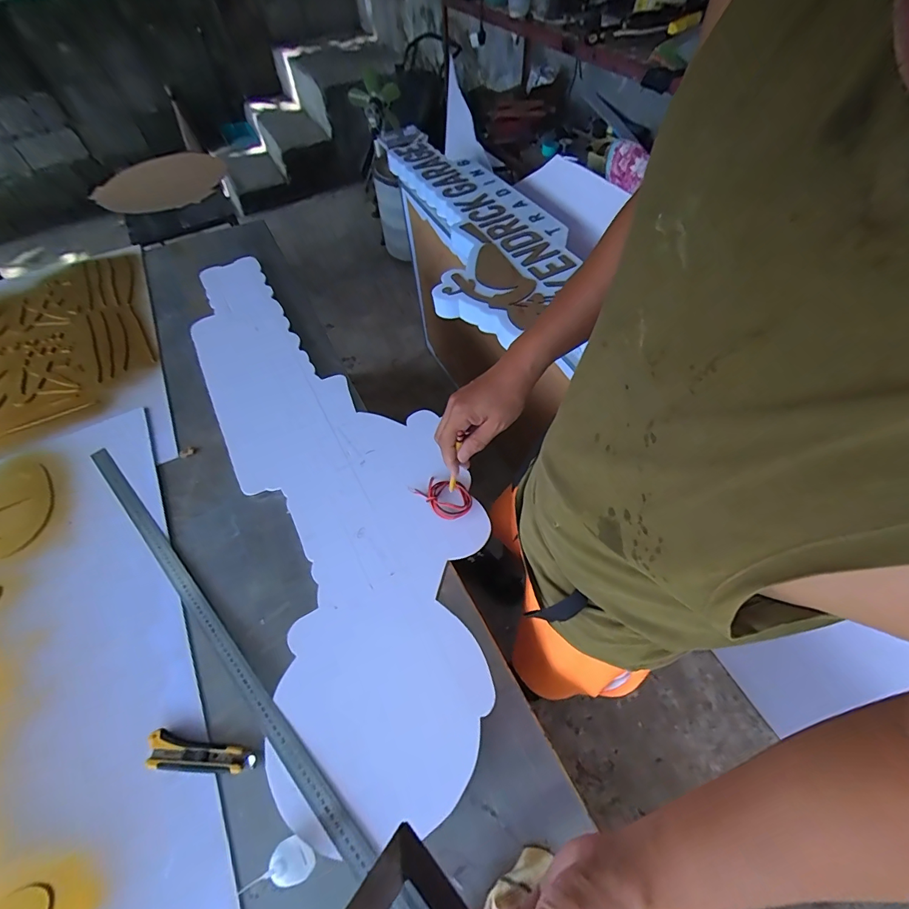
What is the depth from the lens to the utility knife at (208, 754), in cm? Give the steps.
Edge pixels: (149, 748), (257, 761)
True span across the line of sight ≈ 14.3 cm
Apparent span = √((257 - 149)² + (761 - 748)²) = 109 px
Focal length ≈ 430 px
Distance from the camera = focal length · true span / apparent span = 430 · 14.3 / 109 = 56.4 cm
